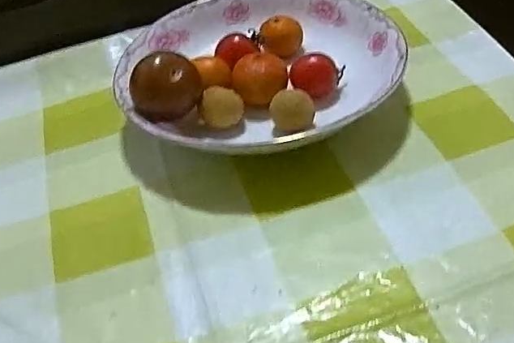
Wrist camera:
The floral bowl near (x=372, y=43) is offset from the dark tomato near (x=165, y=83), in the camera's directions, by 0.130 m right, 0.043 m up and 0.042 m forward.
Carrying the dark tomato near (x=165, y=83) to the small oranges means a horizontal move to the right in the frame.
